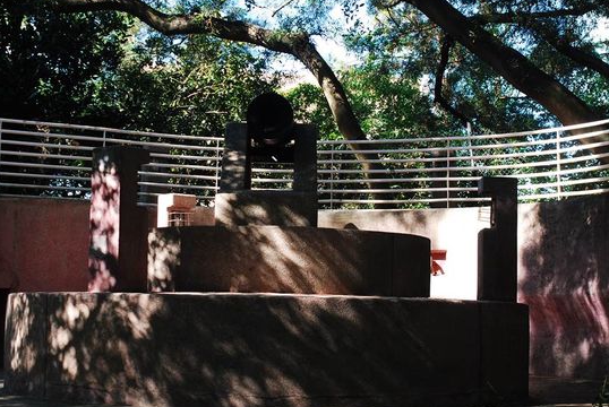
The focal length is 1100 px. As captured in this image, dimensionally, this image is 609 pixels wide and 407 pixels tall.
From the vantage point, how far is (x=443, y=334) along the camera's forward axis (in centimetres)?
935

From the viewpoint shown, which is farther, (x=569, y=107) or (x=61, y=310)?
(x=569, y=107)

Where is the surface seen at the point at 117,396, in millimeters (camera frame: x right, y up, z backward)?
(-1549, -1596, -9050)

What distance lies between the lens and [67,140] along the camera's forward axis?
23398mm

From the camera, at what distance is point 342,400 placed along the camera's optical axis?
889 cm

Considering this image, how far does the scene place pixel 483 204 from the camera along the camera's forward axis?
59.6 ft

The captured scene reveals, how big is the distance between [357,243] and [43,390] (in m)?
3.05

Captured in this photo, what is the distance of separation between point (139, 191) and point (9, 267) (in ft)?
8.52

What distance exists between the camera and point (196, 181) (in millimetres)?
24581

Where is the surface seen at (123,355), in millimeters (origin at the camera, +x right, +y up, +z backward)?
(-1494, -1260, -9056)

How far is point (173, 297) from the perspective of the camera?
29.2 feet

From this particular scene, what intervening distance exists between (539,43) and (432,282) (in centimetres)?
574

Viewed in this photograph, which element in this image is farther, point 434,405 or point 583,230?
point 583,230

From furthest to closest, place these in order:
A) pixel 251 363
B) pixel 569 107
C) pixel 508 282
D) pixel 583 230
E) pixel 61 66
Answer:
1. pixel 61 66
2. pixel 569 107
3. pixel 583 230
4. pixel 508 282
5. pixel 251 363

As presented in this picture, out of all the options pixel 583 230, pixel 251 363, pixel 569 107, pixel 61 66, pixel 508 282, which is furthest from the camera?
pixel 61 66

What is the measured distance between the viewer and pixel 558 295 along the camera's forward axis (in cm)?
1419

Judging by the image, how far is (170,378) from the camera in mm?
8870

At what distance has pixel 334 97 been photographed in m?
20.2

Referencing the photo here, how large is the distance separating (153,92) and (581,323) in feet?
41.4

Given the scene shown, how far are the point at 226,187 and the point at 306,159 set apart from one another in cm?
85

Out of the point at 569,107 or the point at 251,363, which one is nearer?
the point at 251,363

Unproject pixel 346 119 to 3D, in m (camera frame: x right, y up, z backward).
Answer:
(0.78, 1.55, -20.18)

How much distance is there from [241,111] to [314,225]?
45.0 feet
